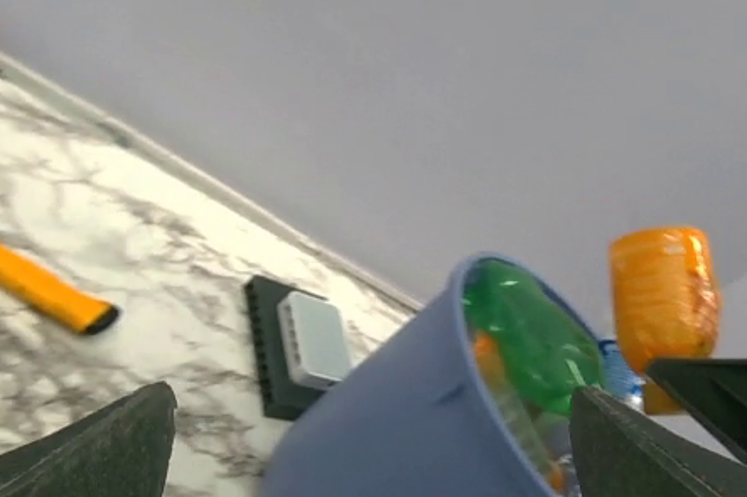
If a scanner read the photo column by column starting from the right, which would it reach first: the orange bottle located at 668,300 or the green bottle located at 552,356?
A) the green bottle
B) the orange bottle
Answer: B
If the orange bottle located at 668,300 were moved halfway toward the green bottle located at 552,356, would it then be right of the green bottle located at 552,356 in the camera's view?
A) yes
B) no
Answer: A
